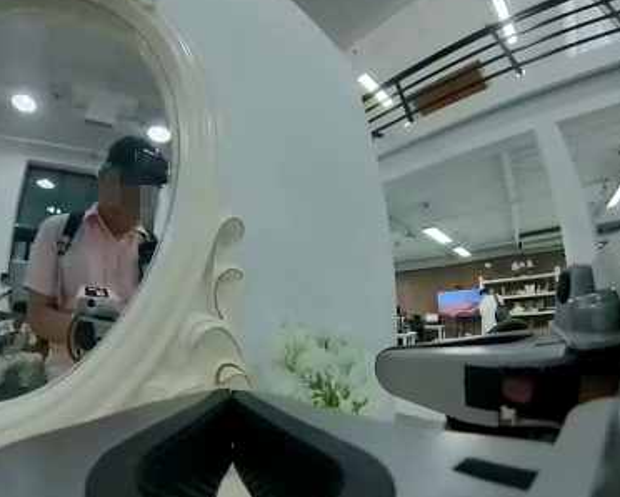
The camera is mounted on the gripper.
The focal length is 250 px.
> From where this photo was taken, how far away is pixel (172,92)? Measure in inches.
Somewhere near 11.0 in.
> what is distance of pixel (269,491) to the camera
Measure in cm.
It's about 6.9 cm away.
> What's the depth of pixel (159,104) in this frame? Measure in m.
I'd estimate 0.278 m.
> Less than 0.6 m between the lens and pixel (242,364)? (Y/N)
Y
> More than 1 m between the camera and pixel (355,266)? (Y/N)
N
